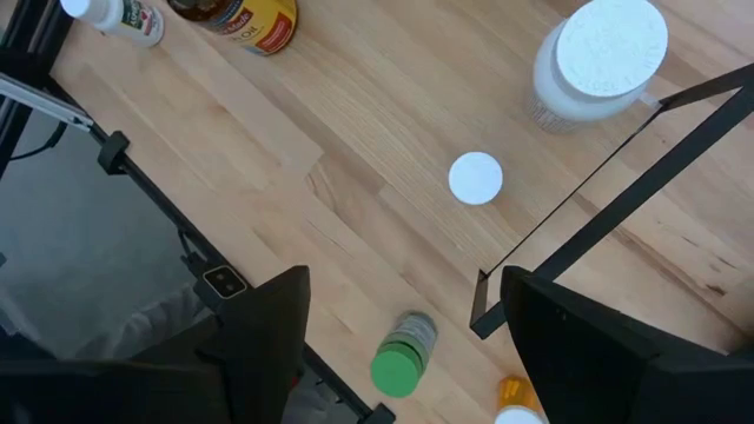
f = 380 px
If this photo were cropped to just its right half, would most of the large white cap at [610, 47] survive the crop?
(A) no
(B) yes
B
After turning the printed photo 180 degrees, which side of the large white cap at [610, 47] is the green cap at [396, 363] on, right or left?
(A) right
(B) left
A
